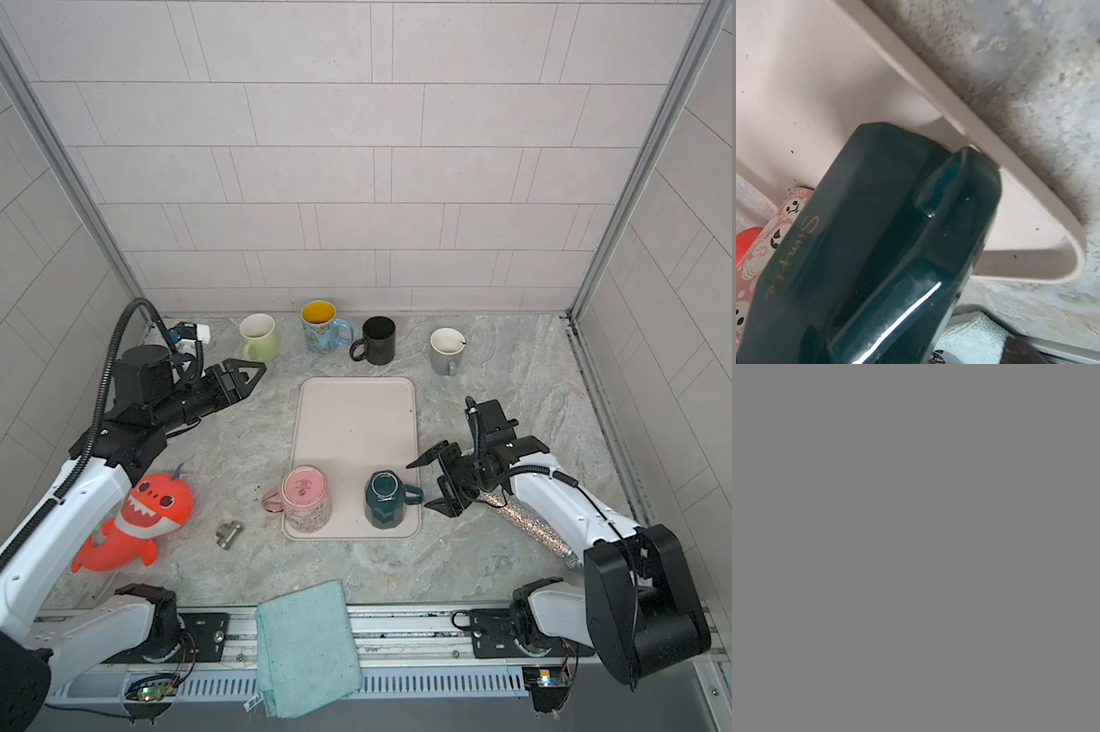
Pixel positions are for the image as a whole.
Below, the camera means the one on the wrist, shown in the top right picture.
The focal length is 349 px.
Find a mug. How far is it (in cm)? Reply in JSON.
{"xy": [860, 281], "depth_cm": 12.4}
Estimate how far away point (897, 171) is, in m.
0.141
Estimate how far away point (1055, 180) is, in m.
0.132
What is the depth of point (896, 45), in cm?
11.0
